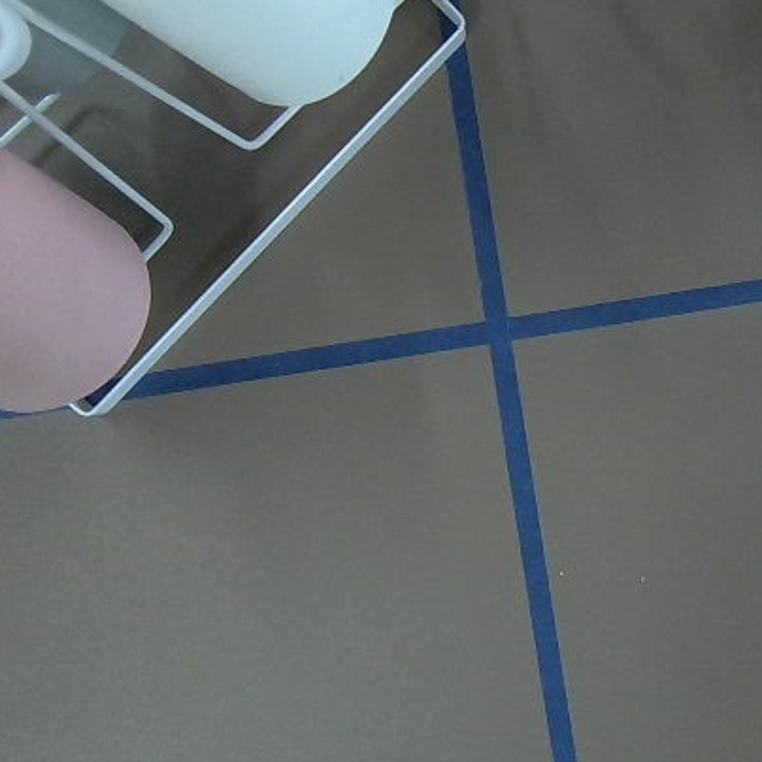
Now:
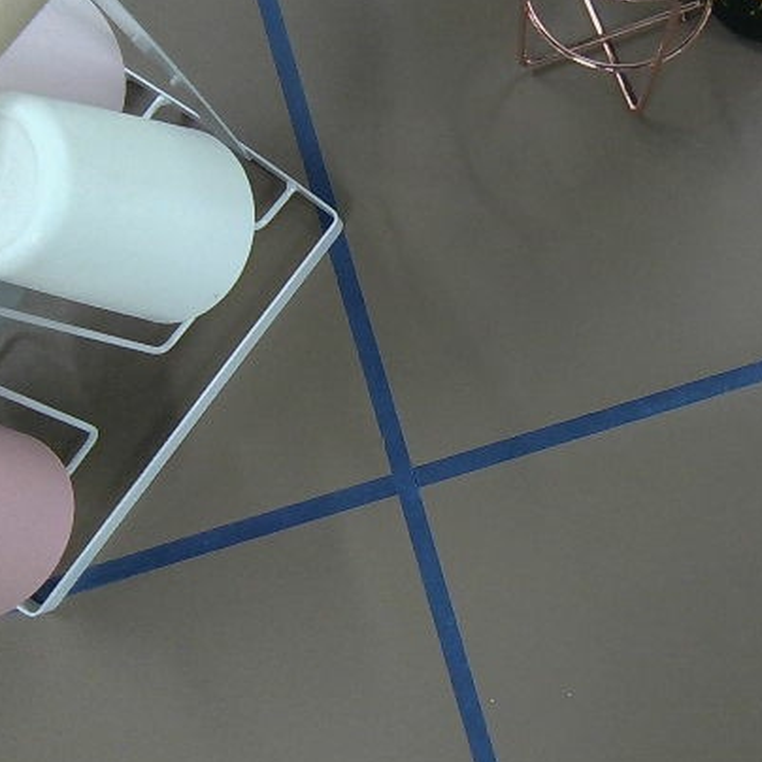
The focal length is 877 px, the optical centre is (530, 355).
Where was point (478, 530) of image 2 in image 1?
[570, 394]
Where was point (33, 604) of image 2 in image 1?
[85, 405]
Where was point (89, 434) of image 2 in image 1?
[164, 227]
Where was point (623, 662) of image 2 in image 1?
[703, 553]
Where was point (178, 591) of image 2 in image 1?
[241, 411]
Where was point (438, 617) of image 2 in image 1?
[515, 479]
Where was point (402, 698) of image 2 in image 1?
[467, 557]
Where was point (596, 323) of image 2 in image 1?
[731, 189]
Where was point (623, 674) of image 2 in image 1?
[701, 565]
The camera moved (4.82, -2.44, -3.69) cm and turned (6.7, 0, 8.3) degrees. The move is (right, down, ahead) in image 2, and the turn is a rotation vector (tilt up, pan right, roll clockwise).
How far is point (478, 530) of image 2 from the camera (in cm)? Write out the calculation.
Match in image 1: (570, 394)
Lens distortion: small
Corrected for the turn = (570, 394) rotated by (-6.7, 0, -8.3) degrees = (583, 491)
Disparity in x = 583 - 478 = 105 px
Pixels from centre = 583 - 530 = 53 px
Depth = (focal length * move right - pixels from centre * move ahead) / disparity = (877 * 4.82 - 53 * (-3.69)) / 105 = (4227.14 - (-195.57)) / 105 = 4422.71 / 105 = 42.1 cm
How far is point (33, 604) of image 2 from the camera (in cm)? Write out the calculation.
Match in image 1: (85, 405)
Lens distortion: small
Corrected for the turn = (85, 405) rotated by (-6.7, 0, -8.3) degrees = (97, 574)
Disparity in x = 97 - 33 = 64 px
Pixels from centre = 97 - 530 = -433 px
Depth = (focal length * move right - pixels from centre * move ahead) / disparity = (877 * 4.82 - (-433) * (-3.69)) / 64 = (4227.14 - 1597.77) / 64 = 2629.37 / 64 = 41.1 cm
